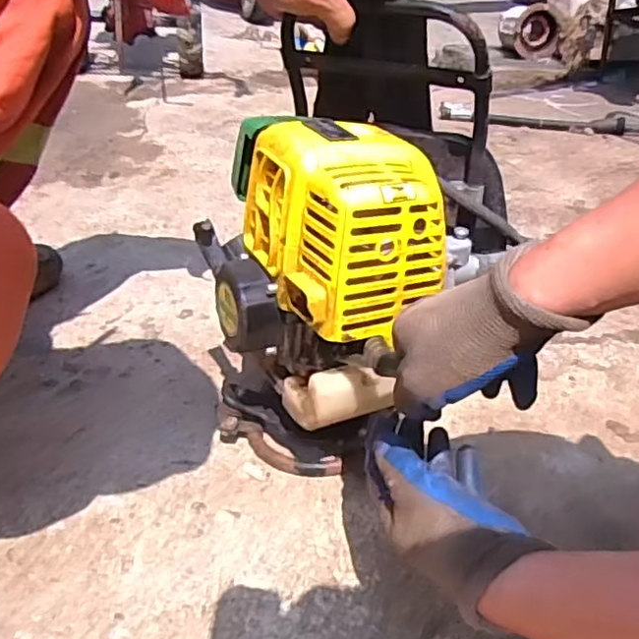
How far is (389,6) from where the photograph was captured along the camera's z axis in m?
0.539

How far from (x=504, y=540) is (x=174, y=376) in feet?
1.563

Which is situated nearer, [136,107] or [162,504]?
[162,504]

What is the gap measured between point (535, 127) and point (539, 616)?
4.872 feet

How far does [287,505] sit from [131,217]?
0.695 meters

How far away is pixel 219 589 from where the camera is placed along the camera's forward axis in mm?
518

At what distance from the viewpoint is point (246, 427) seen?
2.120ft

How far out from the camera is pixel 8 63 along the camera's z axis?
1.890 feet

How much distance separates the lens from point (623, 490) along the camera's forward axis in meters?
0.580

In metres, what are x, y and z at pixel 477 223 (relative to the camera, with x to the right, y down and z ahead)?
(0.166, -0.100, 0.651)

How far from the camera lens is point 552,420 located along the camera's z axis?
666mm

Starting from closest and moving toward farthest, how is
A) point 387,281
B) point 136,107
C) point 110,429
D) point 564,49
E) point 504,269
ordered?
point 504,269 < point 387,281 < point 110,429 < point 136,107 < point 564,49

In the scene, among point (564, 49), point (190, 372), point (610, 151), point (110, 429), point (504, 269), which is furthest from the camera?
point (564, 49)

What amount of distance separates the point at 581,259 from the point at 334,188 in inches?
7.76

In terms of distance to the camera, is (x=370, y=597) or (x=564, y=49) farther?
(x=564, y=49)

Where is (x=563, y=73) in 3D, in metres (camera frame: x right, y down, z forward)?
(0.756, -0.758, 1.904)

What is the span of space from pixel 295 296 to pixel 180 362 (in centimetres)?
31.6

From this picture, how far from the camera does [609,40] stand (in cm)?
192.9

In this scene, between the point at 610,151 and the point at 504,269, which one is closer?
the point at 504,269

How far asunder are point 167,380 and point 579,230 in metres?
0.539

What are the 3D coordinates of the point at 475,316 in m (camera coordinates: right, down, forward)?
(0.084, -0.002, 0.334)

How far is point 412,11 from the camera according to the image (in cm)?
53.7

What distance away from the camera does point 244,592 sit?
51.4 cm
